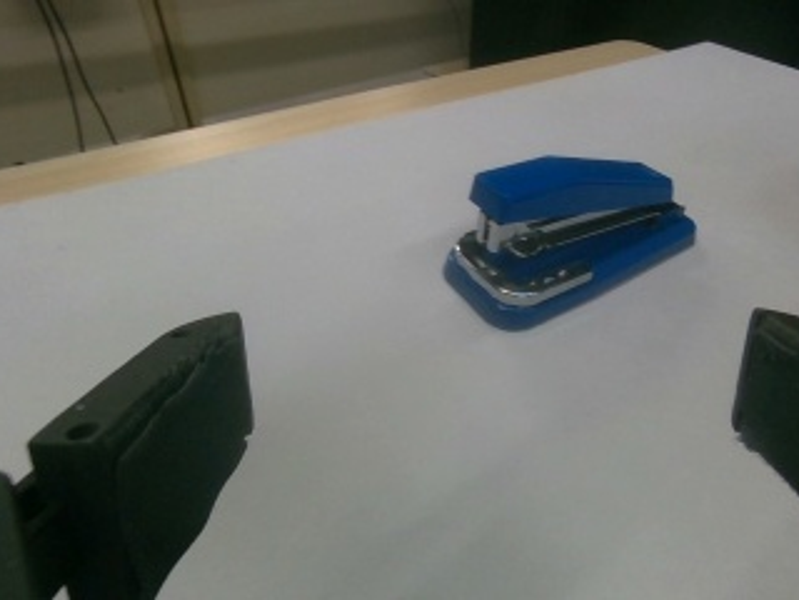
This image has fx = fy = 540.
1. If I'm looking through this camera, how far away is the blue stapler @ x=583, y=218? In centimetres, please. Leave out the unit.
25.2
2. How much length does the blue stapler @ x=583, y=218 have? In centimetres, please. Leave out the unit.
11.8
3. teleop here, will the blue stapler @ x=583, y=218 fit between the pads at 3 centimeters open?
no
